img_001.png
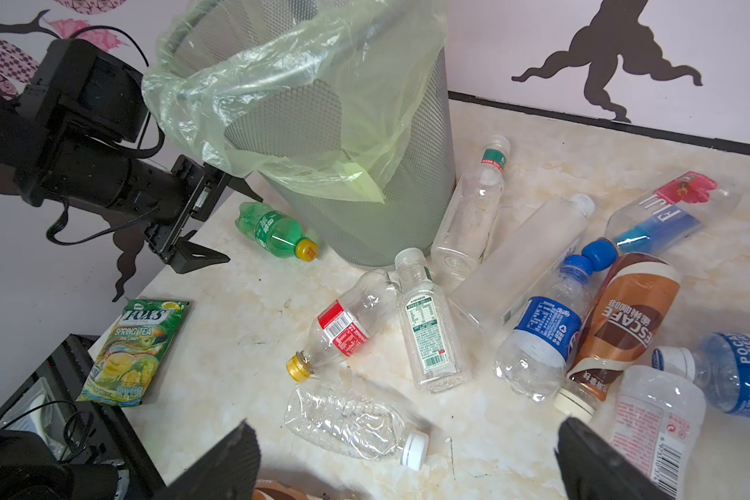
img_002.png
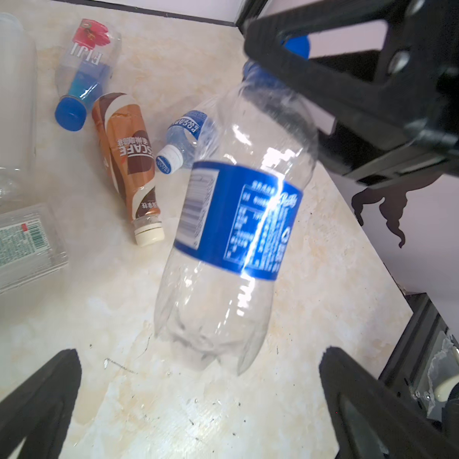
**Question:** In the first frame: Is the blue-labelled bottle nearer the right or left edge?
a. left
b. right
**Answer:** b

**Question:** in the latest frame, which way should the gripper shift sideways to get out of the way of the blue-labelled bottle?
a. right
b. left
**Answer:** a

